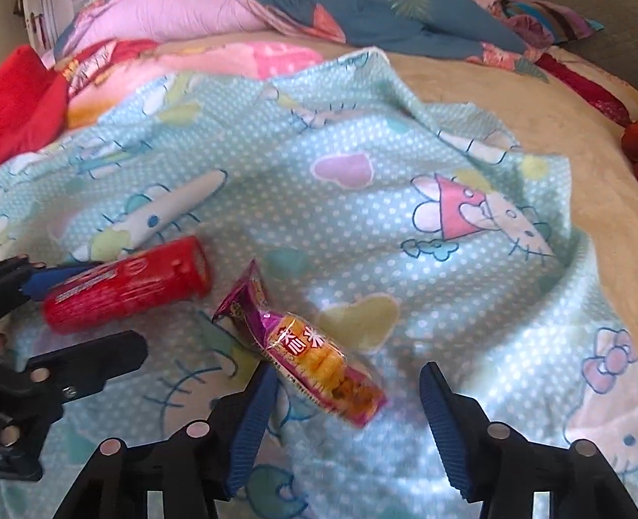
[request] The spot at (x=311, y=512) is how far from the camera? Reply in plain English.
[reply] Depth: 87mm.
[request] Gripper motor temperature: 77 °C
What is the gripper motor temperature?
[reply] 77 °C
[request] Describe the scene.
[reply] A light blue polka-dot cloth with cartoon characters and hearts is spread over a tan surface that looks like a bed. A purple and yellow snack packet and a red cylindrical object lie on it, with black and blue gripper jaws at the bottom and left. Colourful fabrics are piled in the background.
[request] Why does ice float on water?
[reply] Ice is less dense than liquid water.
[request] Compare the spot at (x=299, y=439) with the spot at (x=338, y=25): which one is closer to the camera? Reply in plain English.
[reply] Looks like the spot at (x=299, y=439).
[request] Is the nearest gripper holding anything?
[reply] No, its jaws are open and empty.
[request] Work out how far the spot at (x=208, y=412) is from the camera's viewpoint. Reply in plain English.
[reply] 113mm.
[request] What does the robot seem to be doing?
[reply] It seems to be getting ready to pick up the snack packet from the cloth.
